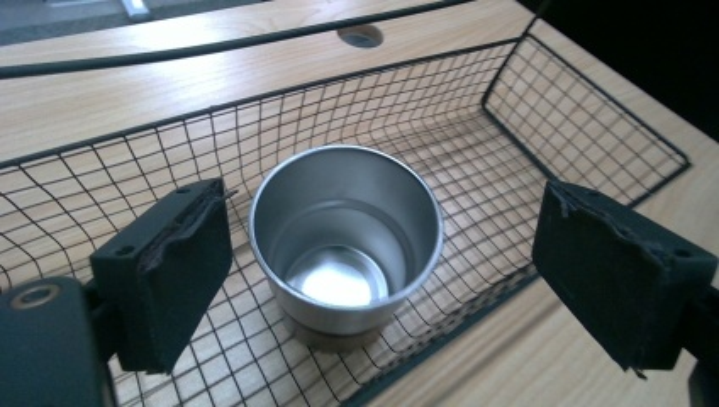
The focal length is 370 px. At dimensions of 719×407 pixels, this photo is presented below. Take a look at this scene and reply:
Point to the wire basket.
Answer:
(585,128)

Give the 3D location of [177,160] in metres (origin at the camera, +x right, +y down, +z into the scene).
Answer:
(-0.126, -0.030, 0.252)

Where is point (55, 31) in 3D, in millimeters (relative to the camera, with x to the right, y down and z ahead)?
(-1011, -573, 1213)

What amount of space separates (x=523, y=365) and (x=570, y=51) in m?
0.383

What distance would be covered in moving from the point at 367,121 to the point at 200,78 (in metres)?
0.142

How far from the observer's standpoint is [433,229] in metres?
0.157

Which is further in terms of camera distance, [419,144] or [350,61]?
[350,61]

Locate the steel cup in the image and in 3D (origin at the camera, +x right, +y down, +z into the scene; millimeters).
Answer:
(345, 243), at (-9, 24, 227)

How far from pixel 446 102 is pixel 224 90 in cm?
19.3

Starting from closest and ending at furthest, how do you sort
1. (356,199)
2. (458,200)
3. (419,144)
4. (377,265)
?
(356,199) < (377,265) < (458,200) < (419,144)

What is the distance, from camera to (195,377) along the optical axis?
7.16 inches

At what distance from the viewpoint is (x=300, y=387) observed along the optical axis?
0.615ft

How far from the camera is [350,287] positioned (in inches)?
8.58

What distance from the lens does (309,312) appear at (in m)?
0.137

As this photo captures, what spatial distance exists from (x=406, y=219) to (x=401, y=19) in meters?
0.310

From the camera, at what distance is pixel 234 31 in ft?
1.134

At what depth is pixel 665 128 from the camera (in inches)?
14.80

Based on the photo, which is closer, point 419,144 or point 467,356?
point 467,356

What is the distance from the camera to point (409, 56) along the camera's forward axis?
370 mm
